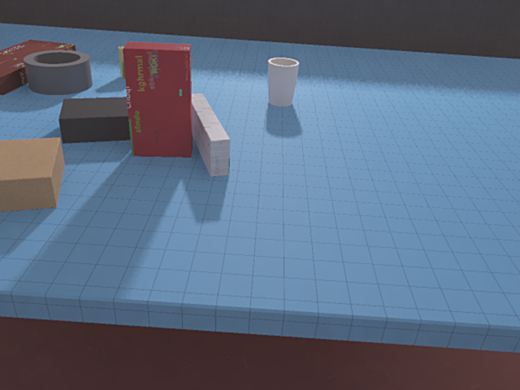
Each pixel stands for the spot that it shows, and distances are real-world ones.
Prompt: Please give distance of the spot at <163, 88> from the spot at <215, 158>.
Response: 10.6 cm.

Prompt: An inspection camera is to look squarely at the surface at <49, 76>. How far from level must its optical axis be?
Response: 0°.

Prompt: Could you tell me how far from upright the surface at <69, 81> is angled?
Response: 0°.

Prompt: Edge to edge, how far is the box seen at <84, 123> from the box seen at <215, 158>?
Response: 7.1 cm.

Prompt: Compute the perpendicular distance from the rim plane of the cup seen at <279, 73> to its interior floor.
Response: 6.6 cm.

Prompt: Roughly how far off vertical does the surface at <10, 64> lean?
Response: 90°.

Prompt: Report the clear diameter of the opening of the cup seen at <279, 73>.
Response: 4.5 cm.

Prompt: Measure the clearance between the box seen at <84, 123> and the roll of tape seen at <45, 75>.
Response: 12.1 cm.

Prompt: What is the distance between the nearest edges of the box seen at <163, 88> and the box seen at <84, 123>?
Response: 1.9 cm.

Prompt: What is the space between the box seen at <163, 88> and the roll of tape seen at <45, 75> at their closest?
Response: 24.1 cm.

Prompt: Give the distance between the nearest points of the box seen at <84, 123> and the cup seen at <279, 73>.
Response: 22.4 cm.

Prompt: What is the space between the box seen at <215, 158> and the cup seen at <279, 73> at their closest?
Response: 14.4 cm.

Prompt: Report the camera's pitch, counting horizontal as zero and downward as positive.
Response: 31°.

